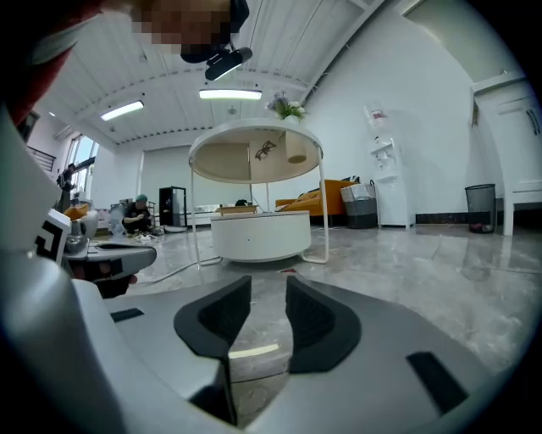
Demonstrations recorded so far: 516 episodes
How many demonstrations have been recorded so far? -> 516 episodes
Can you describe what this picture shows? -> A fisheye view from a gripper with black fingertips shows a bright room with a shiny grey floor, a round white table, an orange sofa, a water dispenser and a person low down in the background.
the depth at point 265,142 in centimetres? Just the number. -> 42.9
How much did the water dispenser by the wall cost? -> Can't tell from the photo
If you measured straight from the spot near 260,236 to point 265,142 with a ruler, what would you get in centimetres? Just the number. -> 33.1
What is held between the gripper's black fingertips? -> Nothing is held between them; the gripper is open and empty.
